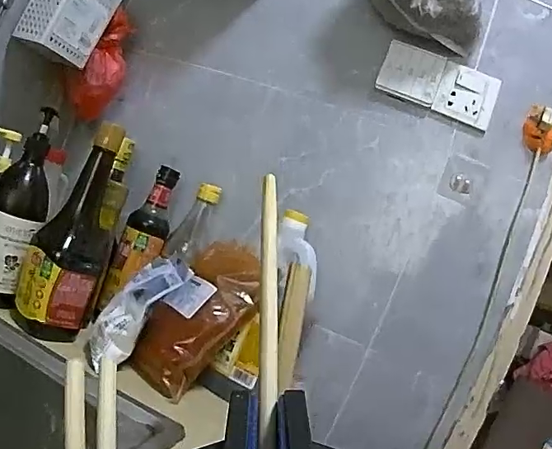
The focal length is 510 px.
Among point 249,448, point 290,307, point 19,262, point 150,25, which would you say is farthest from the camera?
point 150,25

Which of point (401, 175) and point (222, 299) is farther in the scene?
point (401, 175)

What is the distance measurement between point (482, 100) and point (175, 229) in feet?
1.57

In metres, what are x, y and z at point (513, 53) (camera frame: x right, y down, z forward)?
(0.351, -0.261, 0.665)

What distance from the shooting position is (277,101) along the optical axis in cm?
72.8

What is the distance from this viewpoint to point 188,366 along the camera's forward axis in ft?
1.82

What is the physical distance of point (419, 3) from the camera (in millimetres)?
618

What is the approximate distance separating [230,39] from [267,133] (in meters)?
0.17

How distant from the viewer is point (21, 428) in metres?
0.46

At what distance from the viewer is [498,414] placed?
1351 mm

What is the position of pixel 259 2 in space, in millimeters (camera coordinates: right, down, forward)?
(-25, -353, 752)

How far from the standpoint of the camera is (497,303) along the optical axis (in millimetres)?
642

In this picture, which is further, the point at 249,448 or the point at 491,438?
the point at 491,438

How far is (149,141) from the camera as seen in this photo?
763 mm

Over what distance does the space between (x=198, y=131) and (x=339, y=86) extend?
0.717 feet

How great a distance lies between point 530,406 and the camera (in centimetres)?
117.6

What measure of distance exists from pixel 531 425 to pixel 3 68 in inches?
54.39

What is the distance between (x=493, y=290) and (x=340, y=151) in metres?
0.28

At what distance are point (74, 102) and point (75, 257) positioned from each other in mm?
293

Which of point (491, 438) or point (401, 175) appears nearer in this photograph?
point (401, 175)

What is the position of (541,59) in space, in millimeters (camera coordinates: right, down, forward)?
(395, -254, 656)

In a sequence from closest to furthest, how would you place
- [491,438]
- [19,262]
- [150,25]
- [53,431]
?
[53,431], [19,262], [150,25], [491,438]

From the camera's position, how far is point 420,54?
68.3 cm
